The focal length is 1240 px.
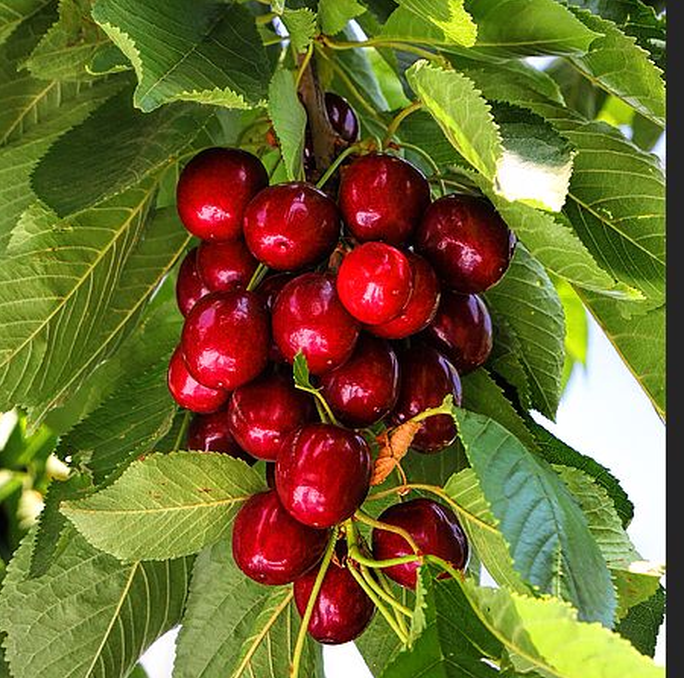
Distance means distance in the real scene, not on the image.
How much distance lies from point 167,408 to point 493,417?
131 mm

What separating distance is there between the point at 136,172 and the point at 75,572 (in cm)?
16

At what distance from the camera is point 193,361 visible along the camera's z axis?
1.37ft

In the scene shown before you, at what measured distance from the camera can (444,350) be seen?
1.43 ft

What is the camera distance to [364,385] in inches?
15.9

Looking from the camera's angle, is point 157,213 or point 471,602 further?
point 157,213

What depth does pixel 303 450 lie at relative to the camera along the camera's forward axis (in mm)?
388

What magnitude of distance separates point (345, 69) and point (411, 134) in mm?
73

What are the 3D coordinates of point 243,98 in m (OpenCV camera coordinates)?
(-0.03, -0.08, 0.40)

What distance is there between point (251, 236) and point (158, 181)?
0.32ft

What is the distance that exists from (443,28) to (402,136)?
9 centimetres

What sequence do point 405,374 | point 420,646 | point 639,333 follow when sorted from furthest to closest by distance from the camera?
point 639,333 → point 405,374 → point 420,646

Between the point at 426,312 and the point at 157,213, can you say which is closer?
the point at 426,312

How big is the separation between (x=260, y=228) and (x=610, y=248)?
5.2 inches

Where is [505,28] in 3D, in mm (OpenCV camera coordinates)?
(56, -106, 427)

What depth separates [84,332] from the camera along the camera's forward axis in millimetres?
497

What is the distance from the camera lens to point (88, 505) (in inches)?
16.3

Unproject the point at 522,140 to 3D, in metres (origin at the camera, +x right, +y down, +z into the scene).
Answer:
(0.06, -0.06, 0.41)

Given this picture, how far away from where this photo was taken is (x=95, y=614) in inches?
19.0

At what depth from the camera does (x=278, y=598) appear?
464 millimetres

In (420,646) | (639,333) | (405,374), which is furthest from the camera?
(639,333)

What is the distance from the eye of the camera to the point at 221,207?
0.44 m
